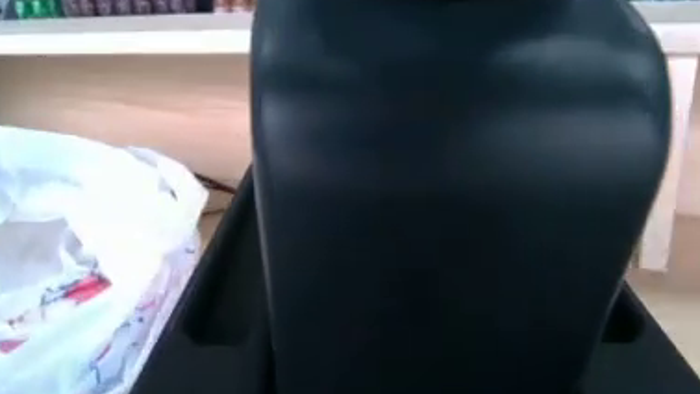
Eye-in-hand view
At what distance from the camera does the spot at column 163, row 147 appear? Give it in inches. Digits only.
26.8
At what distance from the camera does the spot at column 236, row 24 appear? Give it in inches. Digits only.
20.1
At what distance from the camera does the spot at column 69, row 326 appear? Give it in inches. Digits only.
13.9
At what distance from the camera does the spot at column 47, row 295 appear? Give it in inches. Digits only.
18.5
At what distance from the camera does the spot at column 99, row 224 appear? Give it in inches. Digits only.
19.8
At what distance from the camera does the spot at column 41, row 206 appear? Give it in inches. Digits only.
20.4
